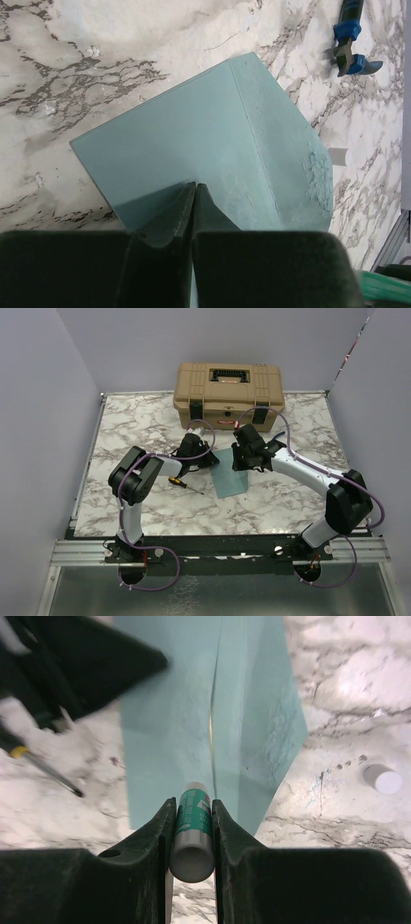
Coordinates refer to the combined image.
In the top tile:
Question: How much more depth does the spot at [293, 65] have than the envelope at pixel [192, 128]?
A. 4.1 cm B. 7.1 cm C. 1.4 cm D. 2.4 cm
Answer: B.

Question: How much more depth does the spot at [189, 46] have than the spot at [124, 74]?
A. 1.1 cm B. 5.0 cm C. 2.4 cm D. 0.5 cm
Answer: C.

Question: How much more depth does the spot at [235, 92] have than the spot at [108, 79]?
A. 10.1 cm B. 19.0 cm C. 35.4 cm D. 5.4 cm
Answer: D.

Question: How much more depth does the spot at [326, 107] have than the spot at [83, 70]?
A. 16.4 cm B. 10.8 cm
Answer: A.

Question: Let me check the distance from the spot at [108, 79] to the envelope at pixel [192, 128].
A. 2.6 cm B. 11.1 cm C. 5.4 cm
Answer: C.

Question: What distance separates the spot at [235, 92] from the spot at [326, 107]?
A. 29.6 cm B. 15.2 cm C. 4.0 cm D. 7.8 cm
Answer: B.

